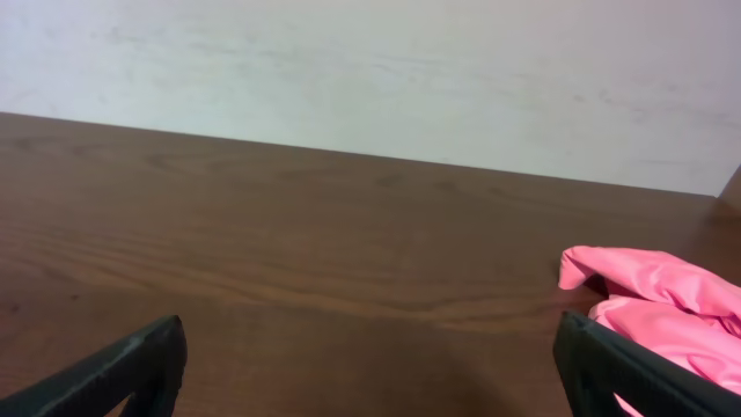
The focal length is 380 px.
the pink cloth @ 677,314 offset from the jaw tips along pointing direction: 0.150 m.
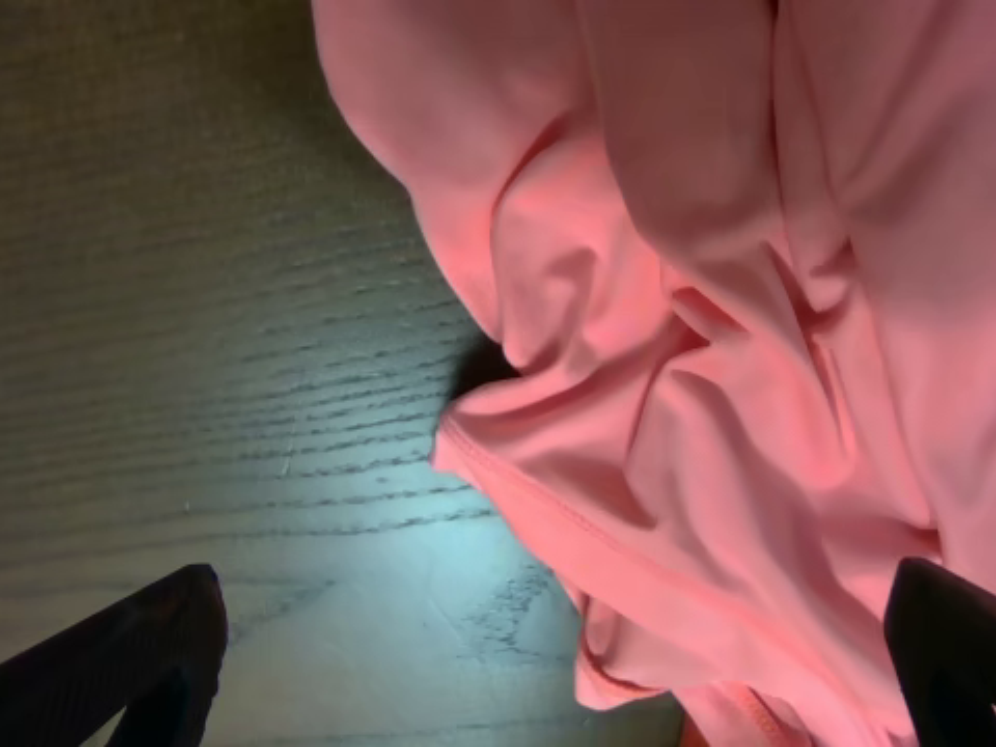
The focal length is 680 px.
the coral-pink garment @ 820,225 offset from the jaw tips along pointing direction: 0.073 m.
